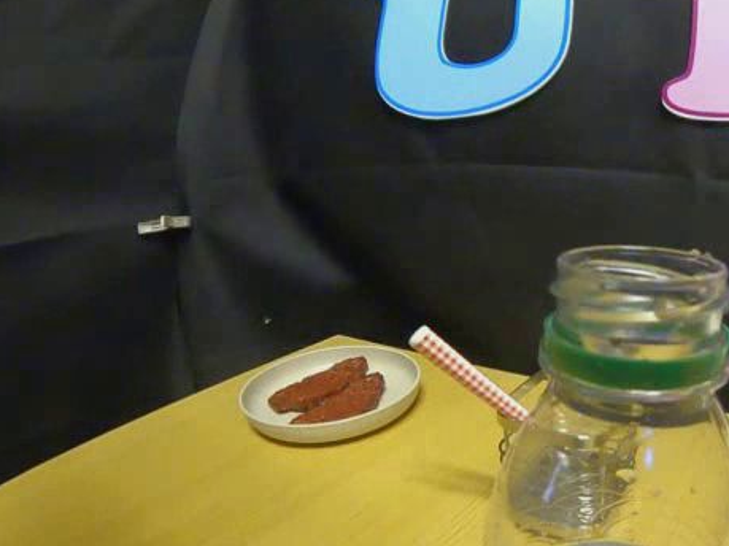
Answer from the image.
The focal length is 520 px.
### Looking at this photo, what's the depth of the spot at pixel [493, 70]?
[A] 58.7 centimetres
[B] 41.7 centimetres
[A] 58.7 centimetres

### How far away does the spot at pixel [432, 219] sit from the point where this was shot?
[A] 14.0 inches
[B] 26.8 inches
[B] 26.8 inches

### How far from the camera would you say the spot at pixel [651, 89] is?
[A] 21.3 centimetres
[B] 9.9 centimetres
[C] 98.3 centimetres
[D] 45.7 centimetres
[D] 45.7 centimetres

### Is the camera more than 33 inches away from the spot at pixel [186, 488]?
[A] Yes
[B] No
[B] No

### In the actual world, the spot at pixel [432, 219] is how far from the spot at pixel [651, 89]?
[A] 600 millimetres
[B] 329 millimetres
[B] 329 millimetres

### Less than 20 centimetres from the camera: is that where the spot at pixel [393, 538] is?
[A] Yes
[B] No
[B] No

